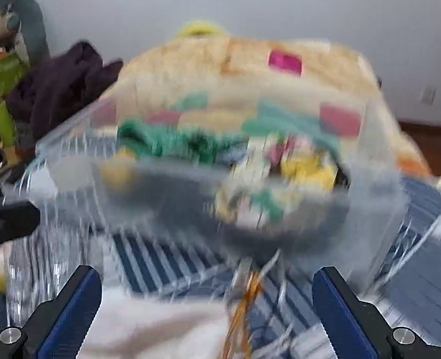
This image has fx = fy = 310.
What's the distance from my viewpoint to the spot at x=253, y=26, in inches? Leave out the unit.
55.9
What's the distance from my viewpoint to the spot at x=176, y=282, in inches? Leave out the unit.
7.9
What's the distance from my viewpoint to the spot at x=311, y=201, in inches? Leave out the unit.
6.4
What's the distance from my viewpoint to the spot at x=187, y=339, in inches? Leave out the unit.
4.7
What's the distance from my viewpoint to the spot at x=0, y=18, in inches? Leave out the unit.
49.9
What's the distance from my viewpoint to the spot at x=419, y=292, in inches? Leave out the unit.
7.0
